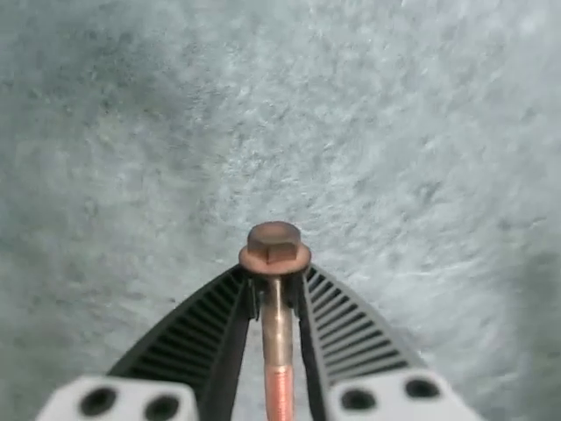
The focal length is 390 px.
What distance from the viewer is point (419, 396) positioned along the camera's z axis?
0.075 m

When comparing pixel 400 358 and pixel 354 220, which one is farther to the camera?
pixel 354 220

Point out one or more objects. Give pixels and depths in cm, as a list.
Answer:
- copper bolt [276, 254]: 11.4 cm

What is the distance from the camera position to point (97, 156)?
7.96 inches

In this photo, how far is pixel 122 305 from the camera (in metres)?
0.208

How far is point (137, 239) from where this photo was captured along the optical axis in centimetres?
20.6

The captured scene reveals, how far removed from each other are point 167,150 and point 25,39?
89 mm

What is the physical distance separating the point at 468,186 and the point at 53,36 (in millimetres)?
223

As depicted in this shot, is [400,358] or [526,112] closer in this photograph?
[400,358]

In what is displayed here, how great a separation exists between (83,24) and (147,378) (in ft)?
0.609

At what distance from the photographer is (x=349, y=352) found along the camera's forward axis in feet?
0.277

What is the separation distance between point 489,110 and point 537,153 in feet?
0.111

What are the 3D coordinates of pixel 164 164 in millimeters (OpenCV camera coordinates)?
(-60, -23, 203)

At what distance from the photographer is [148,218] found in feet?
0.672

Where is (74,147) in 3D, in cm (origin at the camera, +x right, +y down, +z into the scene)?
(-10.5, -3.1, 20.2)

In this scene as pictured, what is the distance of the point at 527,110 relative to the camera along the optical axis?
20.2 cm

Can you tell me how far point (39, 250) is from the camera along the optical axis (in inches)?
8.09
